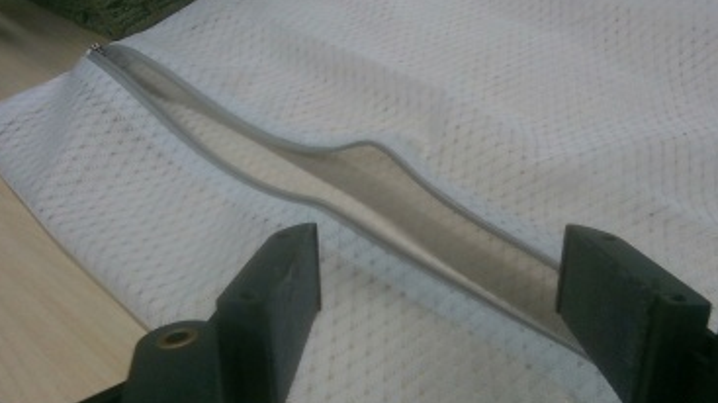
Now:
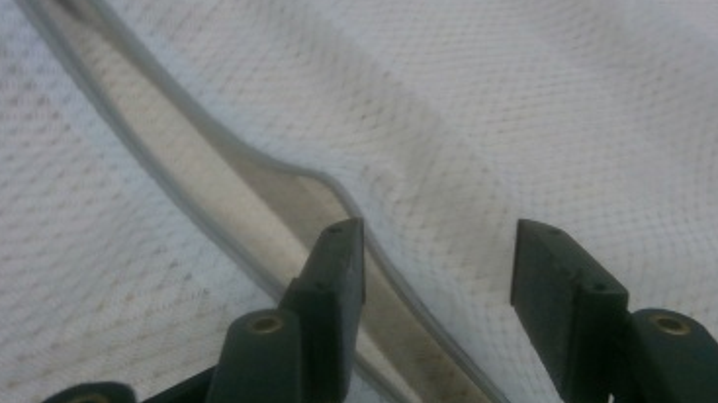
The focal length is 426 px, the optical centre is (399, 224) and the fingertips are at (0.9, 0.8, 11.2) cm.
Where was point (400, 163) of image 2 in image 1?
[423, 131]
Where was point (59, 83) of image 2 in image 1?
[168, 140]
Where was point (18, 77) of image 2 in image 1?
[142, 142]
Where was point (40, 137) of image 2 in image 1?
[165, 178]
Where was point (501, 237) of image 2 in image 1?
[527, 164]
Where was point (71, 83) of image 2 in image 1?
[176, 138]
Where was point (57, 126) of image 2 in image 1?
[174, 168]
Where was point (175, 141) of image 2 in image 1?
[254, 161]
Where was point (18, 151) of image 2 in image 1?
[154, 190]
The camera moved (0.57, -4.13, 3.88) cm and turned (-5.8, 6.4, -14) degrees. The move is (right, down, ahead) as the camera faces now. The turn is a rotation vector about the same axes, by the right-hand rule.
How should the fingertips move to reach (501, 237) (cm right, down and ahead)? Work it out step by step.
Match in image 1: (527, 164)
Lens distortion: small
Corrected for the turn = (527, 164) rotated by (5.8, -6.4, 14) degrees = (494, 149)
Shift in y = 149 - 237 = -88 px
Pixels from centre = 149 - 224 = -75 px
Depth = (focal length * move down - pixels from centre * move ahead) / shift = (426 * (-4.13) - (-75) * 3.88) / (-88) = (-1759.38 - (-291)) / (-88) = -1468.38 / (-88) = 16.7 cm
Right of the camera = (x - centre x) * depth / focal length = (501 - 399) * 16.7 / 426 = 4.0 cm
Down from the camera = (y - centre y) * depth / focal length = (237 - 224) * 16.7 / 426 = 0.5 cm
From the fingertips = (right, down, depth) - fingertips = (4.0, 0.5, 16.7) - (0.9, 0.8, 11.2) = (3.1, -0.3, 5.5) cm
Between the fingers? no
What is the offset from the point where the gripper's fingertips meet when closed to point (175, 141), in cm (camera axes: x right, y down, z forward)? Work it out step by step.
Match in image 1: (254, 161)
Lens distortion: small
Corrected for the turn = (254, 161) rotated by (5.8, -6.4, 14) degrees = (221, 71)
Shift in y = 71 - 141 = -70 px
Pixels from centre = 71 - 224 = -153 px
Depth = (focal length * move down - pixels from centre * move ahead) / shift = (426 * (-4.13) - (-153) * 3.88) / (-70) = (-1759.38 - (-593.64)) / (-70) = -1165.74 / (-70) = 16.7 cm
Right of the camera = (x - centre x) * depth / focal length = (175 - 399) * 16.7 / 426 = -8.8 cm
Down from the camera = (y - centre y) * depth / focal length = (141 - 224) * 16.7 / 426 = -3.3 cm
From the fingertips = (right, down, depth) - fingertips = (-8.8, -3.3, 16.7) - (0.9, 0.8, 11.2) = (-9.7, -4.1, 5.5) cm
Between the fingers? no
